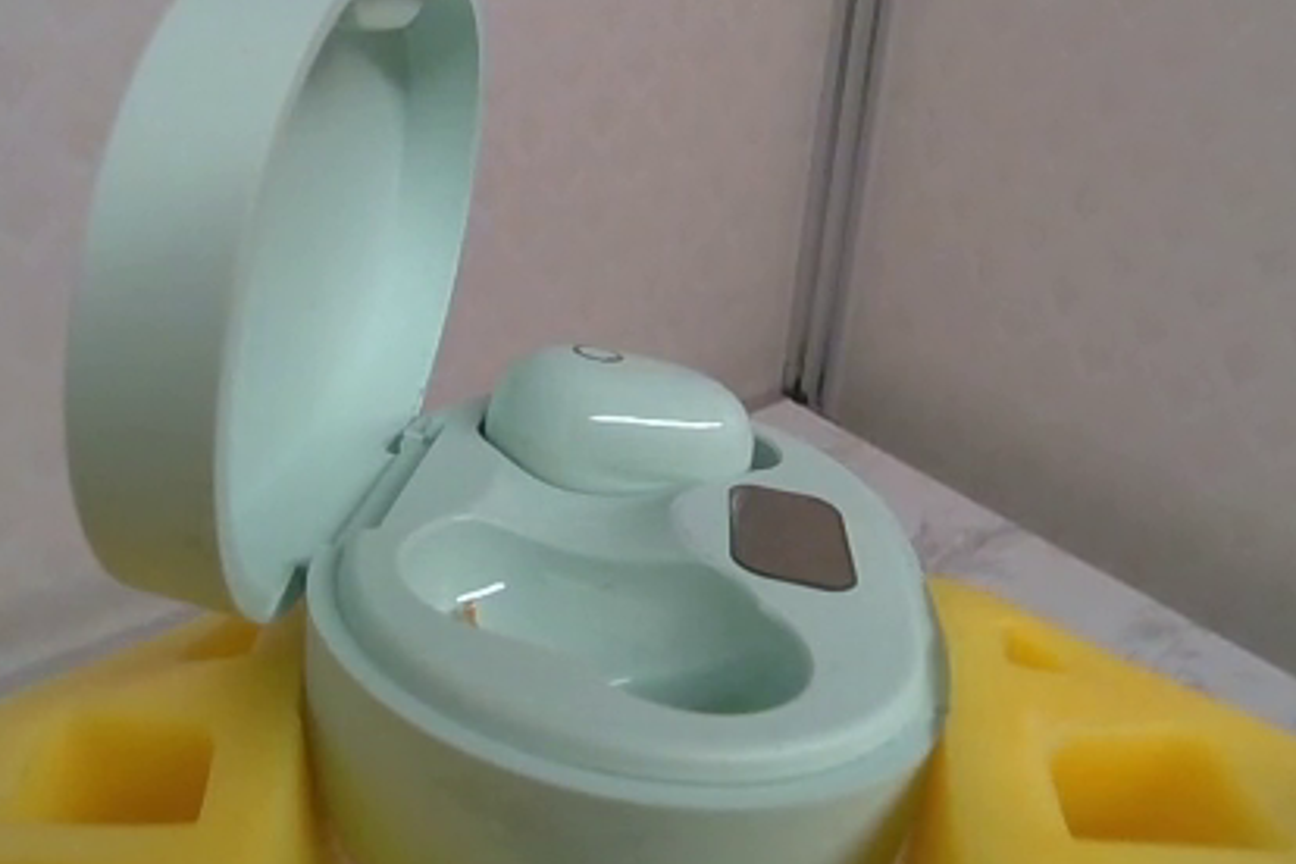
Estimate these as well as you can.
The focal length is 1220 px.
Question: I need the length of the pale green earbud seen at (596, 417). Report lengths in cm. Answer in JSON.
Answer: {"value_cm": 2.0}

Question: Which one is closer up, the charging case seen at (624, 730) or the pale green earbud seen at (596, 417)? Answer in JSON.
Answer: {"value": "charging case"}

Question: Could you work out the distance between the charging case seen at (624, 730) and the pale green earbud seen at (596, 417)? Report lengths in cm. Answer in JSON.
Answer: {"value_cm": 3.4}

